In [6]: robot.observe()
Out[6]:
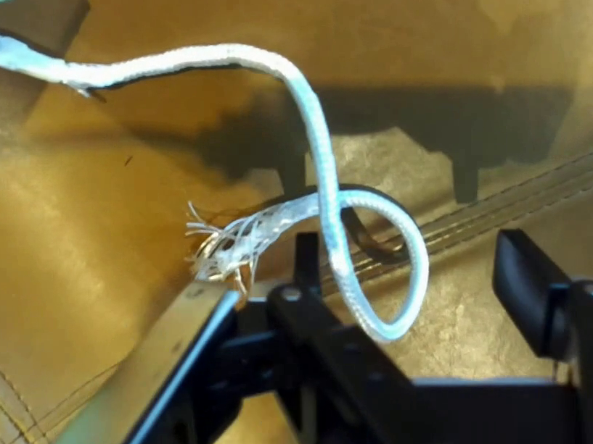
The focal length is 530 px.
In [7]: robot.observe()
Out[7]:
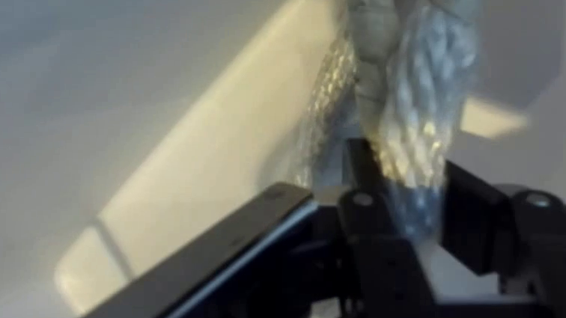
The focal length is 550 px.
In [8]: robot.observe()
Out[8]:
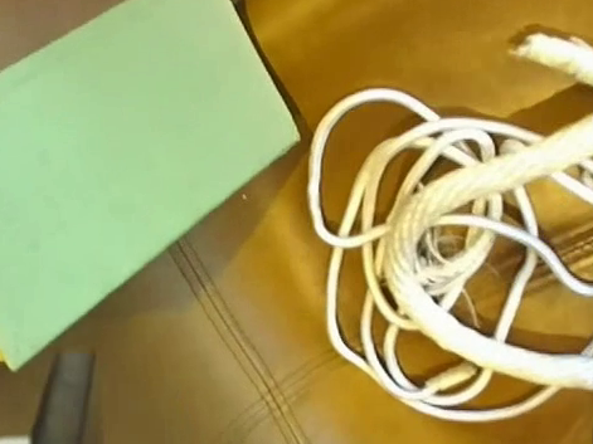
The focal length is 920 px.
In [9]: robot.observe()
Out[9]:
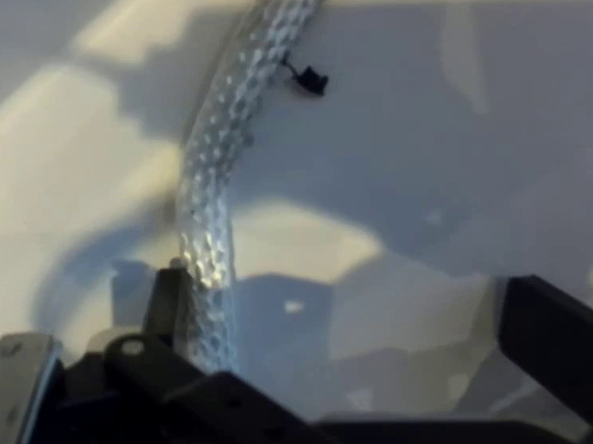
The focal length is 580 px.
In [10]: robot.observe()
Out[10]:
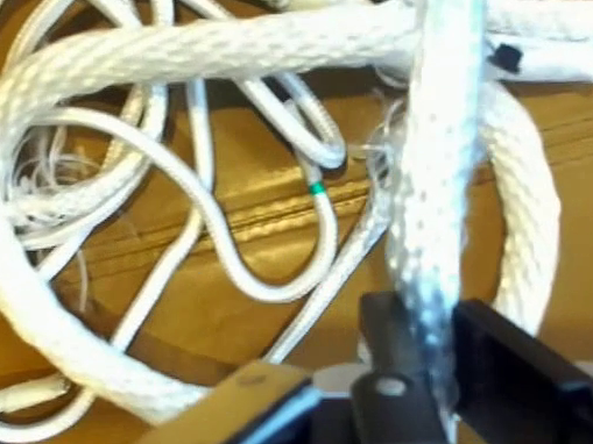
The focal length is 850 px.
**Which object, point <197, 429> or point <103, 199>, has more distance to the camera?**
point <103, 199>

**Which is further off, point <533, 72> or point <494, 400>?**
point <533, 72>

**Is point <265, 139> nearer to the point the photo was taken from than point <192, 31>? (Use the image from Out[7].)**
no

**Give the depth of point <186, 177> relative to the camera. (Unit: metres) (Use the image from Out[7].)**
0.242 meters

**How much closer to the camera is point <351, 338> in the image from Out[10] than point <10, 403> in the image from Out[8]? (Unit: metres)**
0.122 meters

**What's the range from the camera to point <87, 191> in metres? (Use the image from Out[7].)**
0.234 meters

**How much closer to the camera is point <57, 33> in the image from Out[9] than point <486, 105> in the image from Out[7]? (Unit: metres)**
0.044 meters

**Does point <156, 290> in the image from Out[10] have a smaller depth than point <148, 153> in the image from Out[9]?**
no

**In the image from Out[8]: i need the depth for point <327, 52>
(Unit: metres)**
0.524 meters

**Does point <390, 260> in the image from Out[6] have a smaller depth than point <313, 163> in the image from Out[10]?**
yes

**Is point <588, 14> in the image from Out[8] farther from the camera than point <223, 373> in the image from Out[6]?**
yes

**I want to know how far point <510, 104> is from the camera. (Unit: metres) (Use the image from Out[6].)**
0.178 meters

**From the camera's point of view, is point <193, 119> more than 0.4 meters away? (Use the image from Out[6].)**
no

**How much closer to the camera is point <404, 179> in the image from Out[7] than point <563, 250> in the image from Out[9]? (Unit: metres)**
0.022 meters

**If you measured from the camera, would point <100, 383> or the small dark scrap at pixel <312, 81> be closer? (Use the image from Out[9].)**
point <100, 383>

